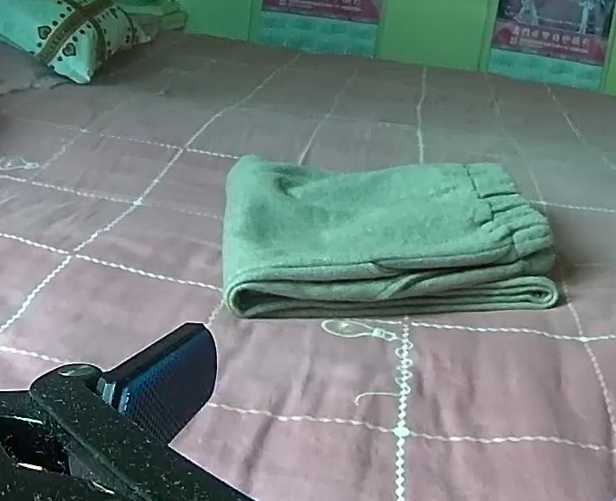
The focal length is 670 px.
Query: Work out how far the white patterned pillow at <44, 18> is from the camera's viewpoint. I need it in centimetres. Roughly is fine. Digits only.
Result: 106
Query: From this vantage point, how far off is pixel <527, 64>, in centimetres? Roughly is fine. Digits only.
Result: 197
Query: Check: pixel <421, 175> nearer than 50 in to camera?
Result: Yep.
